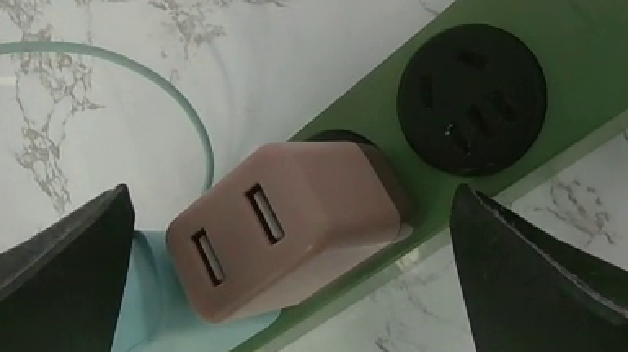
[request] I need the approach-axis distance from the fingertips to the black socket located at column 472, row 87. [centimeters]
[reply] 2.0 centimeters
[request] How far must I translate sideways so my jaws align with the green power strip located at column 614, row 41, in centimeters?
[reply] Right by 6.9 centimeters
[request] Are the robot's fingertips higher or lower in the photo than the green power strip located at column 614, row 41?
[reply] Lower
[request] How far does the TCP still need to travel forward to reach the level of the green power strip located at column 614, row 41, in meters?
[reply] 0.019 meters
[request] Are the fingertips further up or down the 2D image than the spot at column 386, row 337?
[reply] Up
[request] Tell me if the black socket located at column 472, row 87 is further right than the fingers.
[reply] Yes
